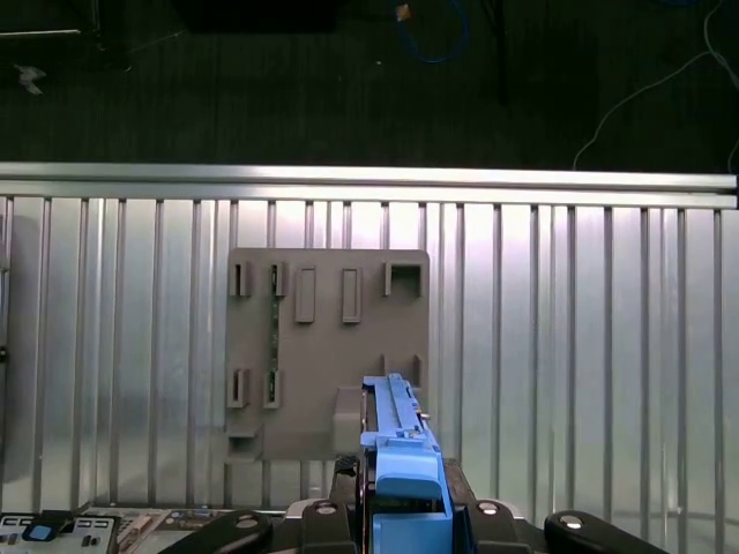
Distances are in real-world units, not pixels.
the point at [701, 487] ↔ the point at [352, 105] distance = 45 in.
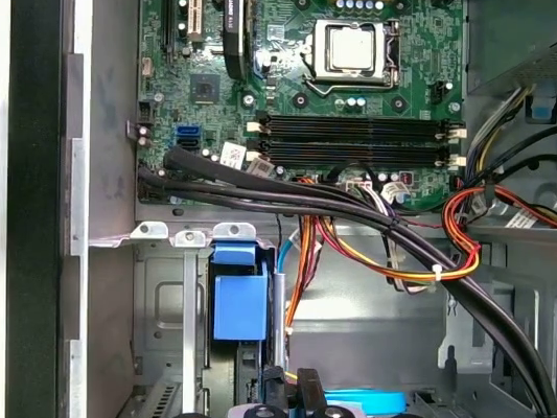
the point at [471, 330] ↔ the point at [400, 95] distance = 7 in.
